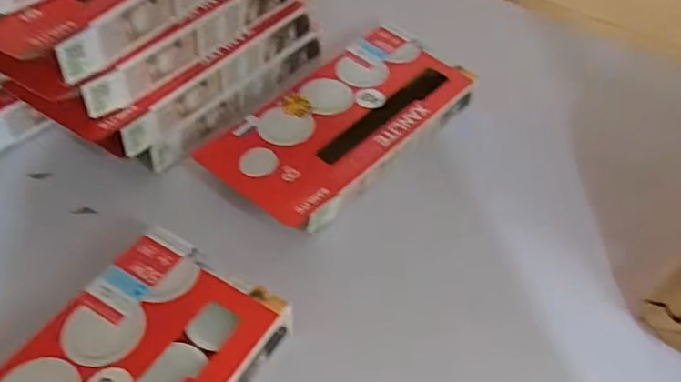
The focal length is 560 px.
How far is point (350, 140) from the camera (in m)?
0.75
